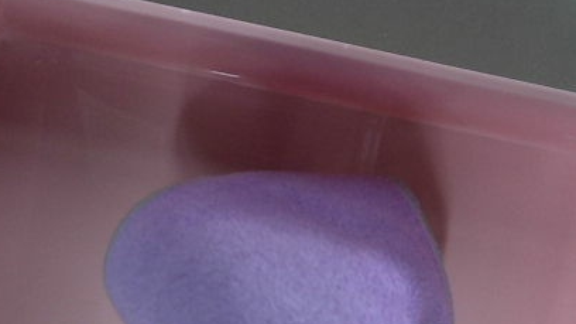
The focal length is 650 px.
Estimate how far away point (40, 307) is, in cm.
29.7
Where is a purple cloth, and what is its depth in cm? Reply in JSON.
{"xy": [298, 286], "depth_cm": 19.7}
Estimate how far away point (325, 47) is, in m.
0.20
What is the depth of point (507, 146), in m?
0.30
